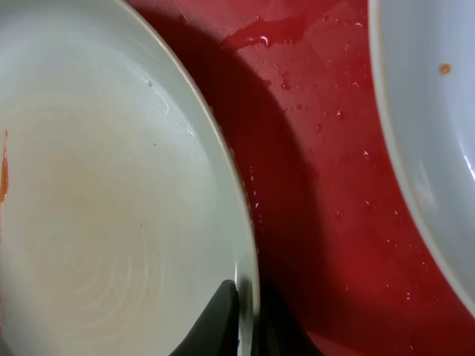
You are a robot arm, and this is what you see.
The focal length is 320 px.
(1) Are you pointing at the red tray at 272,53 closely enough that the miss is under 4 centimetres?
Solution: nope
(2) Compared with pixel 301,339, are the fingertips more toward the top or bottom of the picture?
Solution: top
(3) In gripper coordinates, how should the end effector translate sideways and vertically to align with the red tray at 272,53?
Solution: right: 0.7 centimetres / up: 6.5 centimetres
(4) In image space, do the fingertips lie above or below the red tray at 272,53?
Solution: below
